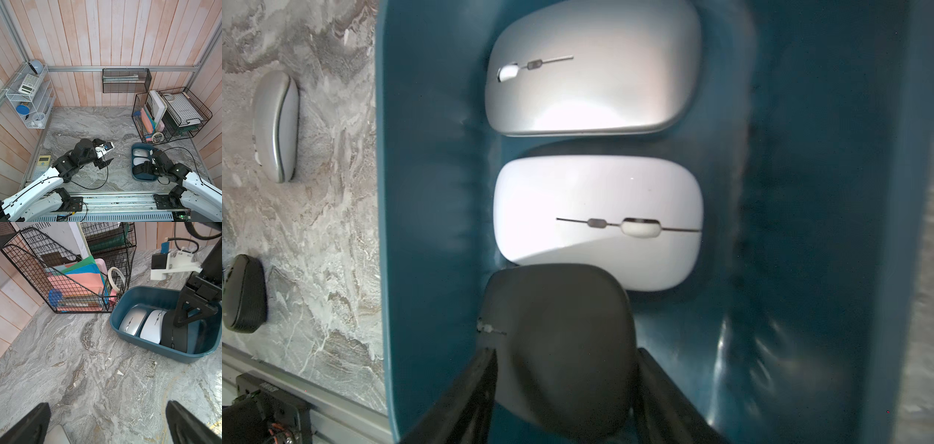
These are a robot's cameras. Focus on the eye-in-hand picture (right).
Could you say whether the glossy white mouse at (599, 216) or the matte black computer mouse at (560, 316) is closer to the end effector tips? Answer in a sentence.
The closer one is the matte black computer mouse.
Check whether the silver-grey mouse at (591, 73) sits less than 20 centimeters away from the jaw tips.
Yep
